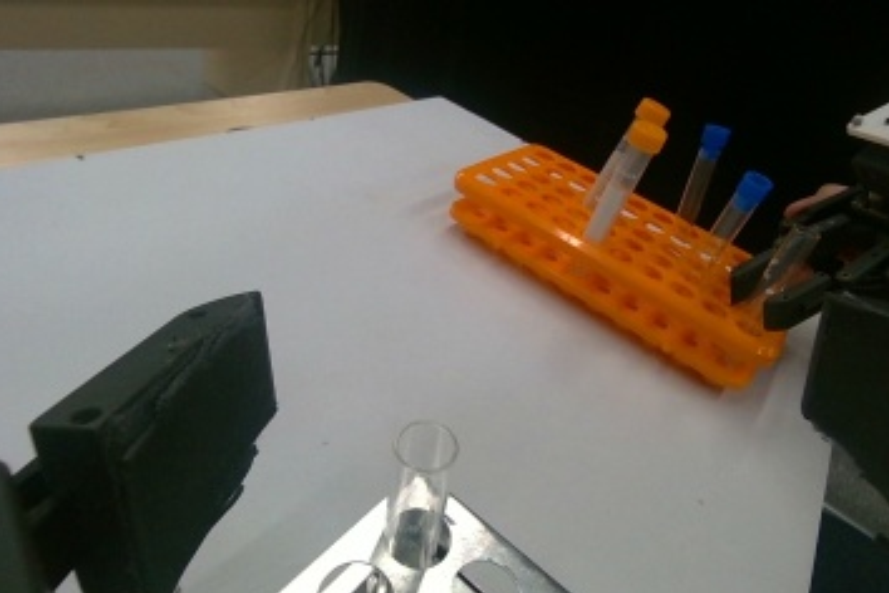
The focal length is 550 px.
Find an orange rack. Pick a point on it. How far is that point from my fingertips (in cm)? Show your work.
Where the fingertips would meet: at (528, 311), depth ≈ 11.2 cm
Orange rack: at (634, 277), depth ≈ 34.5 cm
Ahead = object depth − fingertip depth = 34.5 − 11.2 = 23.3 cm
Right of the fingertips ≈ 8.8 cm
Down from the fingertips ≈ -1.7 cm
Distance = √(ahead² + right² + down²) = √(23.3² + 8.8² + (-1.7)²) = 25.0 cm
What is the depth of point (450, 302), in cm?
35.4
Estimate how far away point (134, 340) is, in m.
0.27
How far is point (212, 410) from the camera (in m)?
0.07
